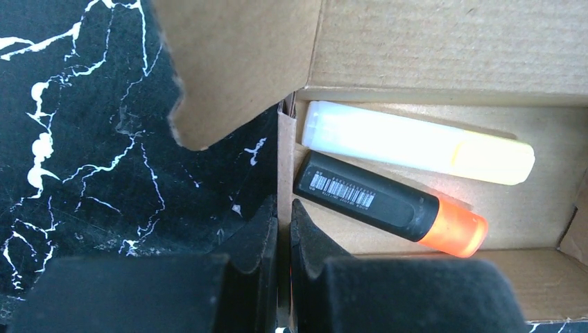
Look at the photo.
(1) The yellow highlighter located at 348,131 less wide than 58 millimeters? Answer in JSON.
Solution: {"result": true}
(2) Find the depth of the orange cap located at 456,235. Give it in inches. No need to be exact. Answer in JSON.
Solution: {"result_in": 6}
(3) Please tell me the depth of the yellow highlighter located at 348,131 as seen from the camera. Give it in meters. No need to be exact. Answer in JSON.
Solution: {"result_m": 0.14}
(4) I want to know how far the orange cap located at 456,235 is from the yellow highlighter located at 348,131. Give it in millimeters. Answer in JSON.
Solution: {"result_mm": 83}
